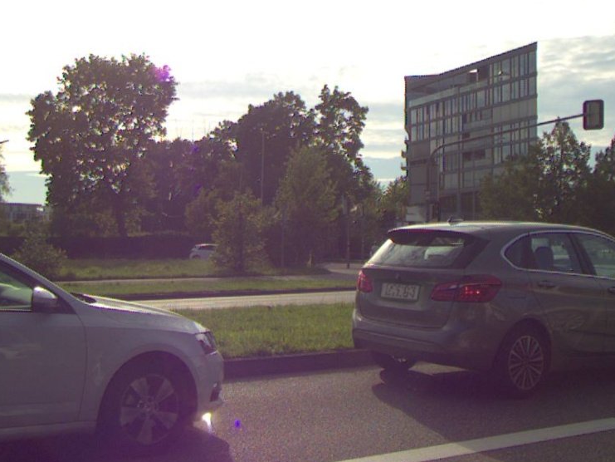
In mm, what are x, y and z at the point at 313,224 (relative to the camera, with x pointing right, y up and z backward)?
(238, 291, -42180)

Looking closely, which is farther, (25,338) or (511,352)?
(511,352)

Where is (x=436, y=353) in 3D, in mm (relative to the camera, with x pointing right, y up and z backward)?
(1115, -1038, -7440)

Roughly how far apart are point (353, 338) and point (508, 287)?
1.56 meters

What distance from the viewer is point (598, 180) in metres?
79.4

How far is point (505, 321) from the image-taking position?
7672 mm

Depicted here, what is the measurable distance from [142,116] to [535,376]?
2790 inches

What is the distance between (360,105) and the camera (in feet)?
256

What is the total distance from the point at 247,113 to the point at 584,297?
7267 centimetres

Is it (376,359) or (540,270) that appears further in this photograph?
(376,359)

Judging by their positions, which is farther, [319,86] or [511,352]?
[319,86]

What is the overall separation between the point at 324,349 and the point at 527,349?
2.20m

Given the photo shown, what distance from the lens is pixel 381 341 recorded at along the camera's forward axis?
800 cm

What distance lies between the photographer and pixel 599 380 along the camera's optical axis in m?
8.49

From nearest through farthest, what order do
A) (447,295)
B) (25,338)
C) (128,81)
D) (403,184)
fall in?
(25,338) → (447,295) → (403,184) → (128,81)

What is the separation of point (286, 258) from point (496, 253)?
3279 centimetres

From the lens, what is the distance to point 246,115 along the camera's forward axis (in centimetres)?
7917

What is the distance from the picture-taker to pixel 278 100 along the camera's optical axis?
77900mm

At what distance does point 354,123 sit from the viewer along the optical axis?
77885mm

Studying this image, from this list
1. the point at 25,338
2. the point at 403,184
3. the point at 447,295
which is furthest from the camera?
the point at 403,184

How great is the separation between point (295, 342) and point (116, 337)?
4.06 metres

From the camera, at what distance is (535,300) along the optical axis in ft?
25.4

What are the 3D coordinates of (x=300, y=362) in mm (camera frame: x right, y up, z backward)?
(-85, -1333, -8697)
